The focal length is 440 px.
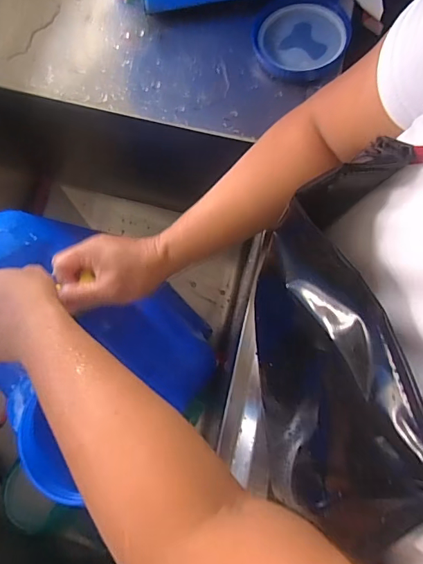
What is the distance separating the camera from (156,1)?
0.510 meters

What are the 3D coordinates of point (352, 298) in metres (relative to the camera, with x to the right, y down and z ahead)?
(0.067, 0.005, 0.224)

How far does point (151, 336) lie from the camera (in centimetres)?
55.3

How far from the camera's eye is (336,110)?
1.160 feet

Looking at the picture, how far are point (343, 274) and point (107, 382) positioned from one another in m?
0.185

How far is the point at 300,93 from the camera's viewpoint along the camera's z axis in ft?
1.800

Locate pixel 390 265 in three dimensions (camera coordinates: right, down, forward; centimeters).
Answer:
(8.8, -1.1, 22.8)

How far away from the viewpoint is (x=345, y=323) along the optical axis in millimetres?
228

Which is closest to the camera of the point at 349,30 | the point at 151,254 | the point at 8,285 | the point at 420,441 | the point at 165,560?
the point at 420,441

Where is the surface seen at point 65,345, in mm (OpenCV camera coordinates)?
(-111, 44, 343)

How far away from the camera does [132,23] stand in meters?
0.559

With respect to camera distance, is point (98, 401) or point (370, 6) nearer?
point (98, 401)

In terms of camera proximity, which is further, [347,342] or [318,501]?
[318,501]

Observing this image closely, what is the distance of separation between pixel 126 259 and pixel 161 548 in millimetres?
249

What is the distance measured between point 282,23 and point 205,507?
554 mm

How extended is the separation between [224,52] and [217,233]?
28.7 cm

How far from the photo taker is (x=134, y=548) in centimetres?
26.6

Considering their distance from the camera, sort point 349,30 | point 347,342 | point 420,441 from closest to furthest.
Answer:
point 420,441, point 347,342, point 349,30

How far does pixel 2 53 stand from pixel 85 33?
0.118 meters

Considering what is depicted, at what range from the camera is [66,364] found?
331mm

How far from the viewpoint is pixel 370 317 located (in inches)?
8.64

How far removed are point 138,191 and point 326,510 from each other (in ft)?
2.353

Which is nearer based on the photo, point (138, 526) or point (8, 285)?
point (138, 526)
